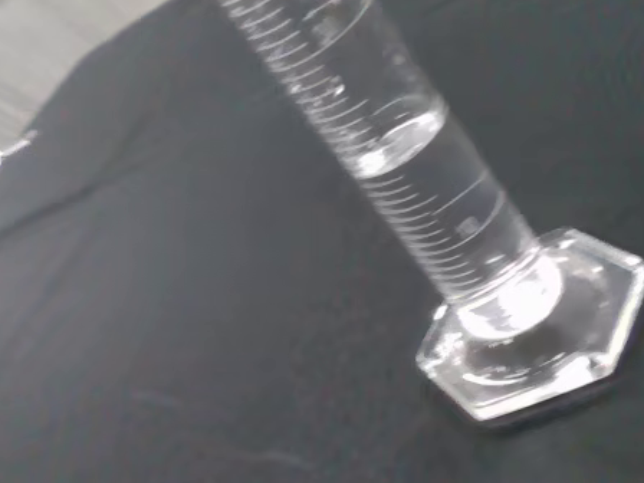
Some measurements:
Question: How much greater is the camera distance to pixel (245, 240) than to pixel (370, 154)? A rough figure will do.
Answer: roughly 18 centimetres

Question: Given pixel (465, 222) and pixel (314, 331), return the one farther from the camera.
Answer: pixel (314, 331)

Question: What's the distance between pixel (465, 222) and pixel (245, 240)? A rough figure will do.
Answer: roughly 18 centimetres

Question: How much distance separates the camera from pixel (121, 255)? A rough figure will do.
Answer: roughly 45 centimetres

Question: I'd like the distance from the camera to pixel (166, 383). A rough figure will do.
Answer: roughly 33 centimetres

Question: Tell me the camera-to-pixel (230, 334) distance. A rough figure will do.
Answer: roughly 32 centimetres

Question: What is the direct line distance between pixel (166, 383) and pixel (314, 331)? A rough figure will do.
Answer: roughly 7 centimetres

